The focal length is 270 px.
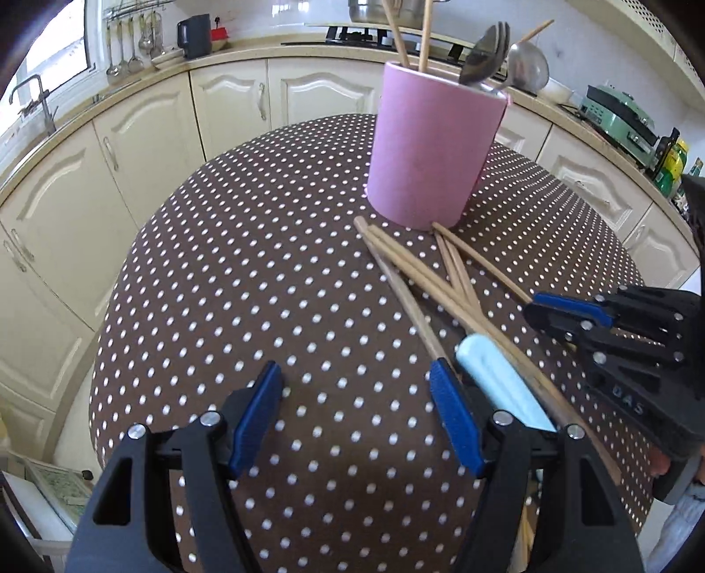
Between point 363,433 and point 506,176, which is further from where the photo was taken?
point 506,176

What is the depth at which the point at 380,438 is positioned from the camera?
12.1cm

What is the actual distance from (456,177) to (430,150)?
0.089ft

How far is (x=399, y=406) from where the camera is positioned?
0.429 ft

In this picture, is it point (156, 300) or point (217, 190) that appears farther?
point (217, 190)

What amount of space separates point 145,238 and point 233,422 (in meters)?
0.200

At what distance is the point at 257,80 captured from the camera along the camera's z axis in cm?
65.5

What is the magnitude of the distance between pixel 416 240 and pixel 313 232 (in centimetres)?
7.7

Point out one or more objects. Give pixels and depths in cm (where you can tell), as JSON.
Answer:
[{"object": "green appliance", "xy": [617, 112]}, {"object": "bench", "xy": [273, 273], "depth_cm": 17.1}, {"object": "faucet", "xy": [47, 114]}, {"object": "black kettle", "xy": [193, 29]}]

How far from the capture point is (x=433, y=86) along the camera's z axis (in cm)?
11.2

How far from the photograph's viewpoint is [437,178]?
0.533 ft

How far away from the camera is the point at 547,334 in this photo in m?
0.157

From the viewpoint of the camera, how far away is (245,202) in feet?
0.689

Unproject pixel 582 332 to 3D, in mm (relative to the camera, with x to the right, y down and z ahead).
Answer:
(110, 18, 95)

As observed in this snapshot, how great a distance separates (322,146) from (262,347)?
0.239 metres

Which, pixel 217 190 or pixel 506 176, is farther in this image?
pixel 506 176

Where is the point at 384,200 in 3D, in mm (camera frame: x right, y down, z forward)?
(23, -72, 197)

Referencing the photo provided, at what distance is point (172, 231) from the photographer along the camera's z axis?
0.187 m
